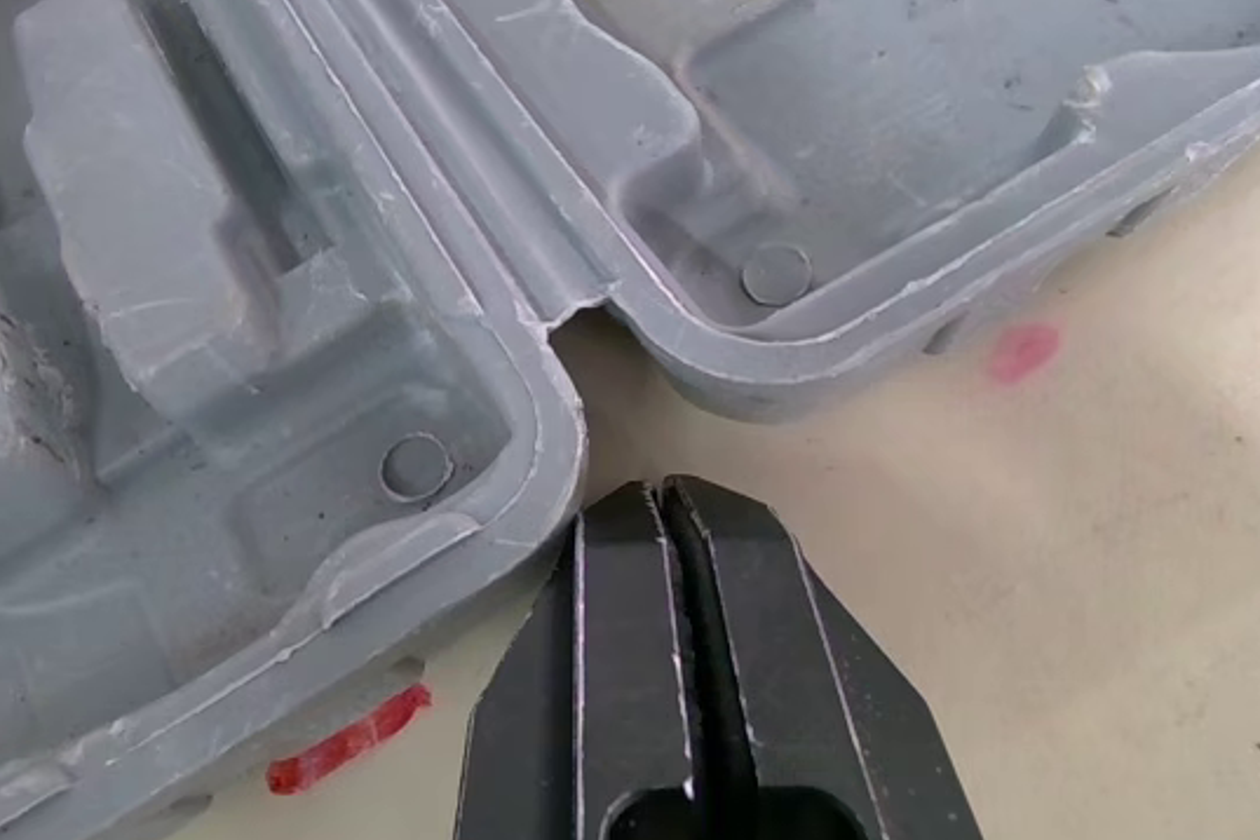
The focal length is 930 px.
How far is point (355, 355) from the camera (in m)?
0.105
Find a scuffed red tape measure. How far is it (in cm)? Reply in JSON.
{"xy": [292, 775], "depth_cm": 10.1}
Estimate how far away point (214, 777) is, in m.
0.082
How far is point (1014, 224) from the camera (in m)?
0.084
